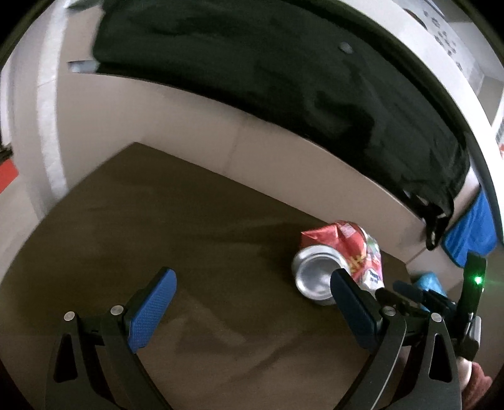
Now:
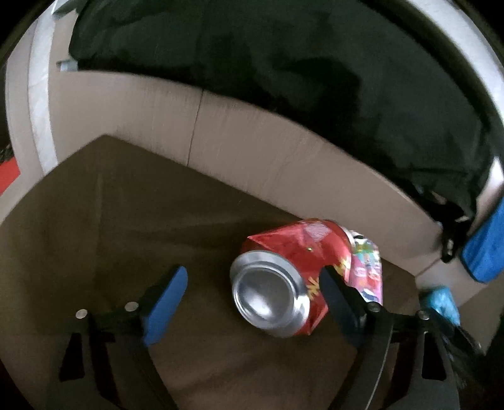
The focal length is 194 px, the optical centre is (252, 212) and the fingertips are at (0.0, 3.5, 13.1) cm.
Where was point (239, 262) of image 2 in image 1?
[303, 254]
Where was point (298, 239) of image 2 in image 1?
[335, 236]
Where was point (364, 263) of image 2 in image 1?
[369, 251]
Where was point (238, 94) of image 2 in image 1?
[280, 122]
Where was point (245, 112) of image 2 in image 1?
[283, 136]
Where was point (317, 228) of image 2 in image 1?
[347, 228]
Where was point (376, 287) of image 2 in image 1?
[378, 270]
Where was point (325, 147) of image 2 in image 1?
[341, 165]
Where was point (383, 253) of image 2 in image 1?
[381, 245]
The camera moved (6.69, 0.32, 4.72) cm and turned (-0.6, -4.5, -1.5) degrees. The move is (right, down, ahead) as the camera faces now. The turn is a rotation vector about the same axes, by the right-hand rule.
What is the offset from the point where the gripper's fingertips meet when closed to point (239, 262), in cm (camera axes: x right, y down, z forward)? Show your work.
Match in image 1: (303, 254)
Lens distortion: small
Without the rotation = (303, 254) rotated by (0.6, 4.5, 1.5) degrees = (318, 254)
Parallax in x = 318 - 239 = 79 px
Pixels from centre = 318 - 252 = 66 px
Depth = (focal length * move right - pixels from centre * move ahead) / parallax = (194 * 6.69 - 66 * 4.72) / 79 = (1297.86 - 311.52) / 79 = 986.34 / 79 = 12.5 cm
Right of the camera = (x - centre x) * depth / focal length = (239 - 252) * 12.5 / 194 = -0.8 cm
Down from the camera = (y - centre y) * depth / focal length = (262 - 212) * 12.5 / 194 = 3.2 cm
From the fingertips = (right, down, depth) - fingertips = (-0.8, 3.2, 12.5) - (0.0, 3.5, 13.1) = (-0.8, -0.3, -0.6) cm
Is that point where the fingertips would close? yes
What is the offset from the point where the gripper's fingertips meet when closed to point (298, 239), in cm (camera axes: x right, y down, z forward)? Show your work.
Match in image 1: (335, 236)
Lens distortion: too large to triangulate
Depth ≈ 14.8 cm
Right of the camera = (x - centre x) * depth / focal length = (298 - 252) * 14.8 / 194 = 3.5 cm
Down from the camera = (y - centre y) * depth / focal length = (239 - 212) * 14.8 / 194 = 2.1 cm
From the fingertips = (right, down, depth) - fingertips = (3.5, 2.1, 14.8) - (0.0, 3.5, 13.1) = (3.5, -1.4, 1.7) cm
Is that point where the fingertips would close? no
